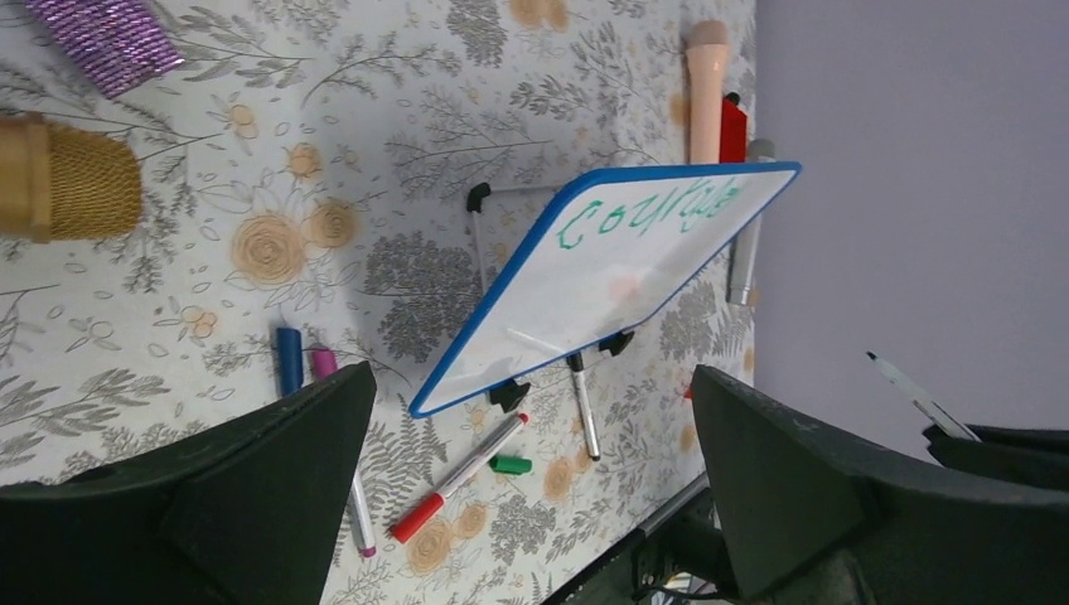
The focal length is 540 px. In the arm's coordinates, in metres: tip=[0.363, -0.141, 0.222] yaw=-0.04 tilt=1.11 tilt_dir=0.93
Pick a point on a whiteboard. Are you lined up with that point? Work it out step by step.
Whiteboard: at (633, 227)
Spot straight below the gripper: (238, 332)
Gap right in the picture ≈ 0.155 m
Gap up in the picture ≈ 0.058 m
Picture right, in the arm's axes = (cos(yaw), sin(yaw)) = (cos(-0.04), sin(-0.04)) = (0.999, -0.040)
Picture up, in the arm's axes = (-sin(yaw), cos(yaw)) = (0.040, 0.999)
Move = gap right * picture right + gap up * picture up = 0.155 * (0.999, -0.040) + 0.058 * (0.040, 0.999) = (0.157, 0.052) m
Target = tip + move = (0.363, -0.141) + (0.157, 0.052) = (0.520, -0.089) m
Length of the move = sqrt(0.157^2 + 0.052^2) = 0.165 m
Lined up (within 0.02 m)? 0.165 >= 0.02, so no
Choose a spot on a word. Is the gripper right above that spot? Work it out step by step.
Word: at (706, 198)
Spot straight below the gripper: (238, 332)
Gap right in the picture ≈ 0.219 m
Gap up in the picture ≈ 0.081 m
Picture right, in the arm's axes = (cos(yaw), sin(yaw)) = (cos(-0.04), sin(-0.04)) = (0.999, -0.040)
Picture up, in the arm's axes = (-sin(yaw), cos(yaw)) = (0.040, 0.999)
Move = gap right * picture right + gap up * picture up = 0.219 * (0.999, -0.040) + 0.081 * (0.040, 0.999) = (0.222, 0.072) m
Target = tip + move = (0.363, -0.141) + (0.222, 0.072) = (0.585, -0.069) m
Length of the move = sqrt(0.222^2 + 0.072^2) = 0.233 m
Lined up (within 0.02 m)? 0.233 >= 0.02, so no
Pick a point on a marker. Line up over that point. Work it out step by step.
Marker: at (410, 523)
Spot straight below the gripper: (238, 332)
Gap right in the picture ≈ 0.107 m
Gap up in the picture ≈ -0.138 m
Picture right, in the arm's axes = (cos(yaw), sin(yaw)) = (cos(-0.04), sin(-0.04)) = (0.999, -0.040)
Picture up, in the arm's axes = (-sin(yaw), cos(yaw)) = (0.040, 0.999)
Move = gap right * picture right + gap up * picture up = 0.107 * (0.999, -0.040) + (-0.138) * (0.040, 0.999) = (0.101, -0.142) m
Target = tip + move = (0.363, -0.141) + (0.101, -0.142) = (0.464, -0.283) m
Length of the move = sqrt(0.101^2 + (-0.142)^2) = 0.174 m
Lined up before moving (within 0.02 m)? 0.174 >= 0.02, so no
